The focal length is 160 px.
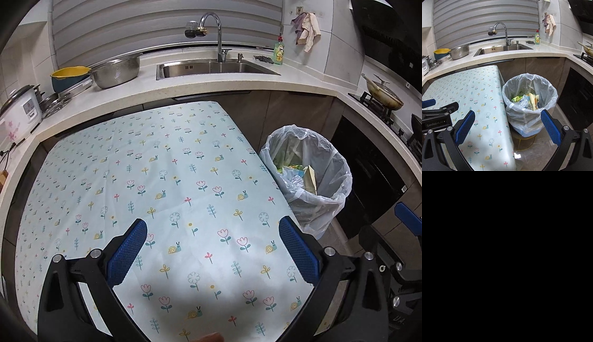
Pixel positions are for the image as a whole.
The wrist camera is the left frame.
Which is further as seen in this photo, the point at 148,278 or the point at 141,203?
the point at 141,203

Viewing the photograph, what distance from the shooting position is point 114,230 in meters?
0.22

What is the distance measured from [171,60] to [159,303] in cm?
111.9

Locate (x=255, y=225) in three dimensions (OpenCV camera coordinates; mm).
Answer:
(67, 83, 228)

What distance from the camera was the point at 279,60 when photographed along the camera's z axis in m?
0.86

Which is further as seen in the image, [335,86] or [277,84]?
[335,86]

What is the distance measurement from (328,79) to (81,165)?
1.30 meters

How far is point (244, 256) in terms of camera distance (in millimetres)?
198

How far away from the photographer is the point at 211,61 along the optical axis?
855mm

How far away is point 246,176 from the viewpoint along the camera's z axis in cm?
29.3

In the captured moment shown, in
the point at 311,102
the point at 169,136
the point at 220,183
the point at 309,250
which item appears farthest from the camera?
the point at 311,102

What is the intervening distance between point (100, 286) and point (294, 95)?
2.755ft

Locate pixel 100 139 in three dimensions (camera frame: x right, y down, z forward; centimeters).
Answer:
(-32.9, -9.3, 39.5)

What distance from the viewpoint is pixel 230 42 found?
2.865 ft

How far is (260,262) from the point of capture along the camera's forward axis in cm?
19.0

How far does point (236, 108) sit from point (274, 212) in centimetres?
49.1

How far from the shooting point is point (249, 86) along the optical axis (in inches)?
21.16
